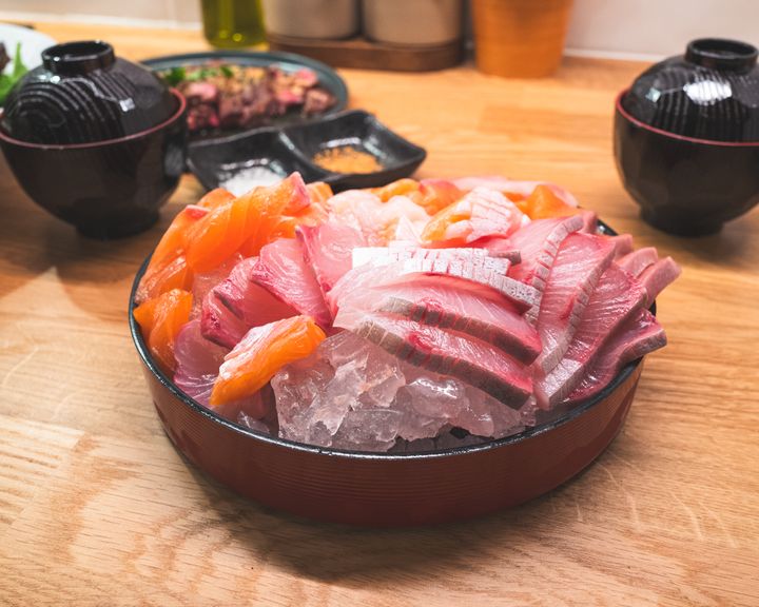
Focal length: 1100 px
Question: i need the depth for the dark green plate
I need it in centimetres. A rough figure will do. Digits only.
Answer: 92

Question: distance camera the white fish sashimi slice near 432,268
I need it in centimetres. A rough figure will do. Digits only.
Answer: 46

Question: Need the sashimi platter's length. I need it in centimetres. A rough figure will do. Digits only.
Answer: 22

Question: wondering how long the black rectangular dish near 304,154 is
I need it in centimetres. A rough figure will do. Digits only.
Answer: 16

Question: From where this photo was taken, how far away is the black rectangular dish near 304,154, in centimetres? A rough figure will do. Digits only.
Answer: 75

